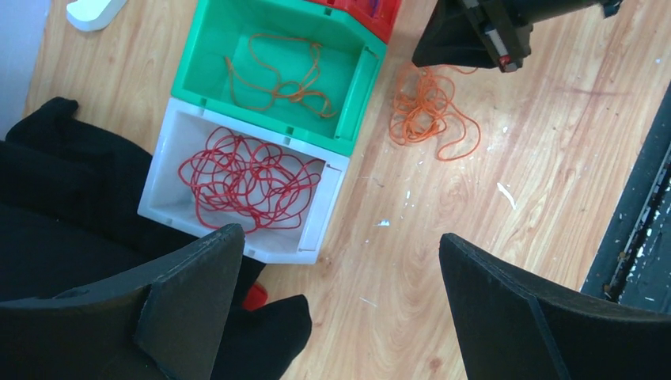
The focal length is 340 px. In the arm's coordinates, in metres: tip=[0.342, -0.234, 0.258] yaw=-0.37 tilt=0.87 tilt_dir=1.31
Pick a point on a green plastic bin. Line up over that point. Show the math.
Green plastic bin: pixel (229, 20)
Going straight down, the gripper lands at: (371, 207)
Gap right in the image ≈ -0.149 m
Gap up in the image ≈ 0.197 m
Image right, in the arm's axes = (cos(yaw), sin(yaw)) = (cos(-0.37), sin(-0.37)) = (0.932, -0.362)
Image up, in the arm's axes = (-sin(yaw), cos(yaw)) = (0.362, 0.932)
Move = gap right × image right + gap up × image up = -0.149 × (0.932, -0.362) + 0.197 × (0.362, 0.932) = (-0.068, 0.238) m
Target = tip + move = (0.342, -0.234) + (-0.068, 0.238) = (0.274, 0.004) m
Distance to move = √((-0.068)² + 0.238²) = 0.248 m
Lined up before moving (within 0.02 m)? 0.248 ≥ 0.02, so no
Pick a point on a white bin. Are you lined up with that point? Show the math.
White bin: pixel (275, 245)
Going straight down, the gripper lands at: (371, 207)
Gap right in the image ≈ -0.093 m
Gap up in the image ≈ -0.038 m
Image right, in the arm's axes = (cos(yaw), sin(yaw)) = (cos(-0.37), sin(-0.37)) = (0.932, -0.362)
Image up, in the arm's axes = (-sin(yaw), cos(yaw)) = (0.362, 0.932)
Move = gap right × image right + gap up × image up = -0.093 × (0.932, -0.362) + (-0.038) × (0.362, 0.932) = (-0.100, -0.002) m
Target = tip + move = (0.342, -0.234) + (-0.100, -0.002) = (0.242, -0.236) m
Distance to move = √((-0.100)² + (-0.002)²) = 0.100 m
Lined up (within 0.02 m)? 0.100 ≥ 0.02, so no
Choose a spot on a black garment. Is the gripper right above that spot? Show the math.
Black garment: pixel (73, 168)
Going straight down, the gripper lands at: (371, 207)
Gap right in the image ≈ -0.313 m
Gap up in the image ≈ 0.038 m
Image right, in the arm's axes = (cos(yaw), sin(yaw)) = (cos(-0.37), sin(-0.37)) = (0.932, -0.362)
Image up, in the arm's axes = (-sin(yaw), cos(yaw)) = (0.362, 0.932)
Move = gap right × image right + gap up × image up = -0.313 × (0.932, -0.362) + 0.038 × (0.362, 0.932) = (-0.278, 0.149) m
Target = tip + move = (0.342, -0.234) + (-0.278, 0.149) = (0.064, -0.085) m
Distance to move = √((-0.278)² + 0.149²) = 0.315 m
Lined up (within 0.02 m)? 0.315 ≥ 0.02, so no
